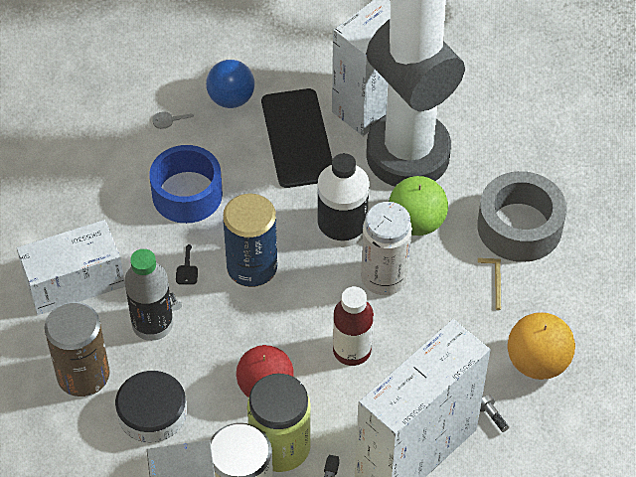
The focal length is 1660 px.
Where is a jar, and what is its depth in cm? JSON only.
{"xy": [386, 248], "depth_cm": 204.3}
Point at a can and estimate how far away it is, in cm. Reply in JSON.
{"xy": [77, 349], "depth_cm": 195.4}
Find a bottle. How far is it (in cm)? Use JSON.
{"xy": [148, 296], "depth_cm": 201.4}
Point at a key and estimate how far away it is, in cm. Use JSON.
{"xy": [187, 270], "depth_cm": 215.4}
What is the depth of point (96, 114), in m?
2.304
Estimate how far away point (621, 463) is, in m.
2.001
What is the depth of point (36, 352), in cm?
208.7
